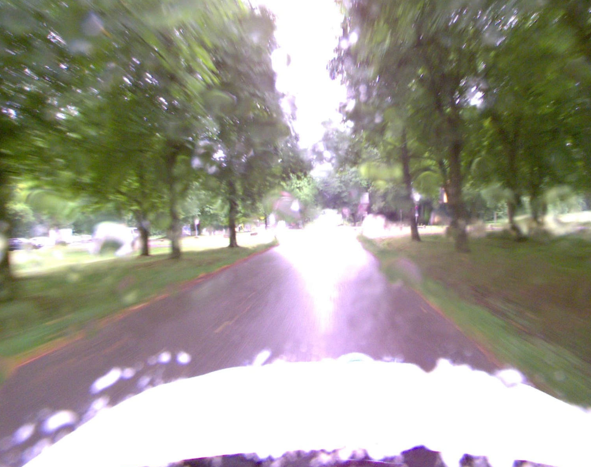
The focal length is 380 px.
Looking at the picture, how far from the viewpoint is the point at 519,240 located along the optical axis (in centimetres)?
1949

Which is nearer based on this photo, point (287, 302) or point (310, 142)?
point (287, 302)

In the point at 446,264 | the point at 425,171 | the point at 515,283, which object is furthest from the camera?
the point at 425,171

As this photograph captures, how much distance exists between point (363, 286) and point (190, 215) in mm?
53384

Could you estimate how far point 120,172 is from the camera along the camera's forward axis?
768 inches

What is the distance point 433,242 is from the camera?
23161 mm

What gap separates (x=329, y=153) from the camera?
23108 millimetres

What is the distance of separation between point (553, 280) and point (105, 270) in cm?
1556

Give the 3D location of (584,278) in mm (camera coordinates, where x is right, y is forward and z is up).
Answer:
(6608, 8116, -1029)

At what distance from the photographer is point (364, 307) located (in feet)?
21.5

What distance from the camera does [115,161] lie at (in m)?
18.1

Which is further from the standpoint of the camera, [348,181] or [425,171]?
[348,181]

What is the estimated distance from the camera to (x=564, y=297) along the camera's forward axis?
7169 millimetres

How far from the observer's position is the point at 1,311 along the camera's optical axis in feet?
26.6

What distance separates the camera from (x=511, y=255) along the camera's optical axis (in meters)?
13.2

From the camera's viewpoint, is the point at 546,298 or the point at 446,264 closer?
the point at 546,298

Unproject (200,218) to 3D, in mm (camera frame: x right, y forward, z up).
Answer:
(-16354, 68735, 2793)

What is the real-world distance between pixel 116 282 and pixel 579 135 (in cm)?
2103

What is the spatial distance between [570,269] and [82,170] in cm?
1768

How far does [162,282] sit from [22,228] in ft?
292

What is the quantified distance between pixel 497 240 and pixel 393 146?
915cm

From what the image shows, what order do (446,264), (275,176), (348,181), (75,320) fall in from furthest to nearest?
(348,181), (275,176), (446,264), (75,320)

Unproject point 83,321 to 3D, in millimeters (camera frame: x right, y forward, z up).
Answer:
(-3478, 6771, -1431)
